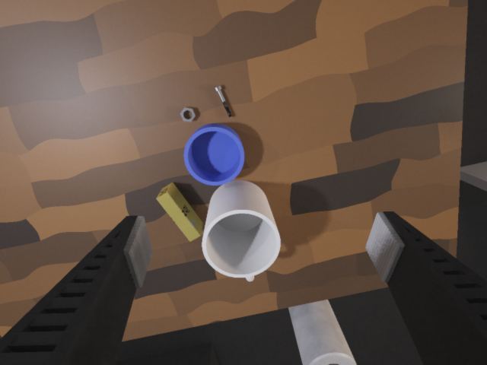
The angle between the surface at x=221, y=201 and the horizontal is 89°.
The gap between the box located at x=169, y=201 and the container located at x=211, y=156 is 37 mm.
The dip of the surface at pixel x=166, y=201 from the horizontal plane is 0°.
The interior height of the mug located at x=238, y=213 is 94 mm.
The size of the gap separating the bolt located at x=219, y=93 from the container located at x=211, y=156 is 11 mm.
